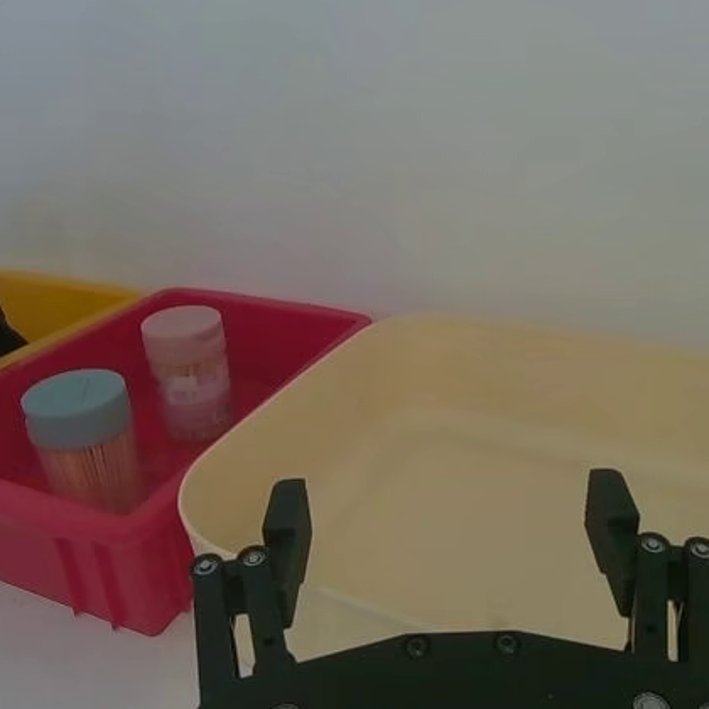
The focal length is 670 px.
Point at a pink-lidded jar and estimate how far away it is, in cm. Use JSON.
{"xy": [184, 338], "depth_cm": 40.8}
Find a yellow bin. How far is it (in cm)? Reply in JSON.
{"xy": [44, 308], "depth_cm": 53.6}
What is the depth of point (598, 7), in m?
0.365
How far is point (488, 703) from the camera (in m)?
0.102
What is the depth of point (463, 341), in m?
0.450
